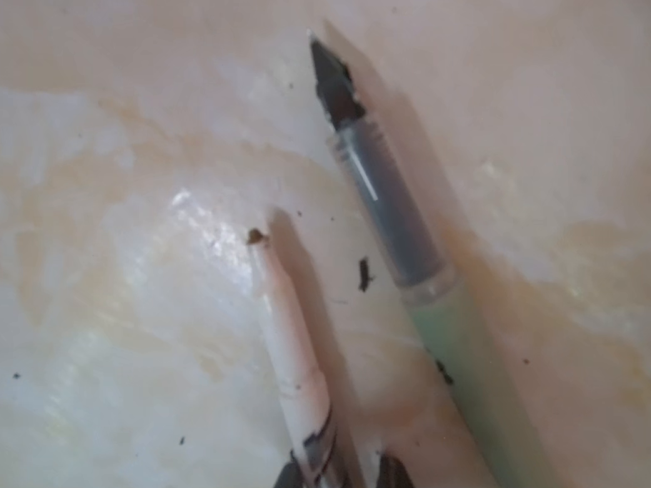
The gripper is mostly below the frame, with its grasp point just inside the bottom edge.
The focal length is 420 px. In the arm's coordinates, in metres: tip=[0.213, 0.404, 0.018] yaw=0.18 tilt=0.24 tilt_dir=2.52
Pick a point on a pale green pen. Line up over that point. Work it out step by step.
Pale green pen: at (460, 368)
Where the gripper would land: (334, 482)
Offset right in the image ≈ 0.024 m
Offset up in the image ≈ 0.035 m
Image right, in the arm's axes = (cos(yaw), sin(yaw)) = (cos(0.18), sin(0.18)) = (0.984, 0.179)
Image up, in the arm's axes = (-sin(yaw), cos(yaw)) = (-0.179, 0.984)
Move = offset right × image right + offset up × image up = 0.024 × (0.984, 0.179) + 0.035 × (-0.179, 0.984) = (0.017, 0.039) m
Goal = tip + move = (0.213, 0.404) + (0.017, 0.039) = (0.230, 0.443) m
Distance to move = √(0.017² + 0.039²) = 0.043 m
Already lined up (within 0.02 m)? 0.043 ≥ 0.02, so no
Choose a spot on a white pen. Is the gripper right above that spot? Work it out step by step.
White pen: at (297, 352)
Where the gripper would land: (334, 482)
Offset right in the image ≈ -0.007 m
Offset up in the image ≈ 0.032 m
Image right, in the arm's axes = (cos(yaw), sin(yaw)) = (cos(0.18), sin(0.18)) = (0.984, 0.179)
Image up, in the arm's axes = (-sin(yaw), cos(yaw)) = (-0.179, 0.984)
Move = offset right × image right + offset up × image up = -0.007 × (0.984, 0.179) + 0.032 × (-0.179, 0.984) = (-0.013, 0.030) m
Goal = tip + move = (0.213, 0.404) + (-0.013, 0.030) = (0.200, 0.434) m
Distance to move = √((-0.013)² + 0.030²) = 0.033 m
Lined up (within 0.02 m)? 0.033 ≥ 0.02, so no
